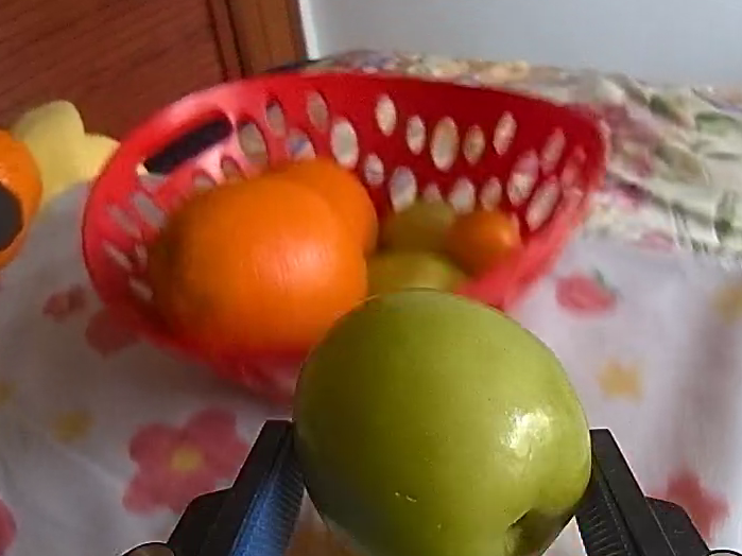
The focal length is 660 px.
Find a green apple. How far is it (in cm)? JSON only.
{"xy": [438, 423], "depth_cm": 8.9}
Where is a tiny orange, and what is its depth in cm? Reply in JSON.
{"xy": [485, 237], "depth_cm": 30.3}
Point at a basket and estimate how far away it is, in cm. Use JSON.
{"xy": [467, 145], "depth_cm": 37.1}
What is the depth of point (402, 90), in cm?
38.3
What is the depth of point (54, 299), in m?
0.386
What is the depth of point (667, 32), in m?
1.820
